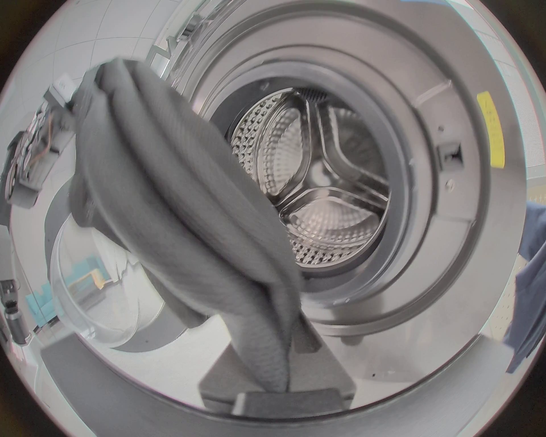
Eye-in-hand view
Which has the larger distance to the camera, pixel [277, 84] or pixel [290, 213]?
pixel [290, 213]

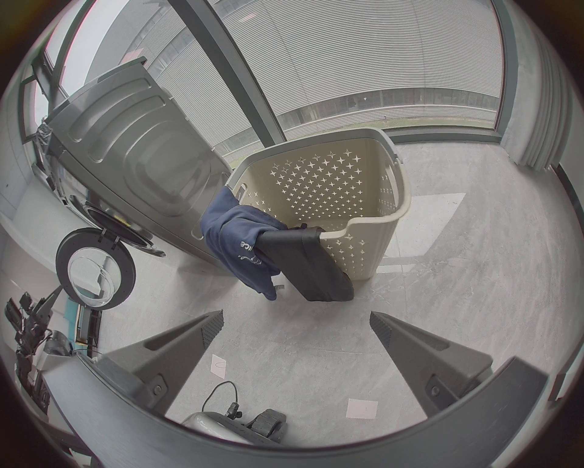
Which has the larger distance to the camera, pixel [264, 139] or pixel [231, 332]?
pixel [264, 139]

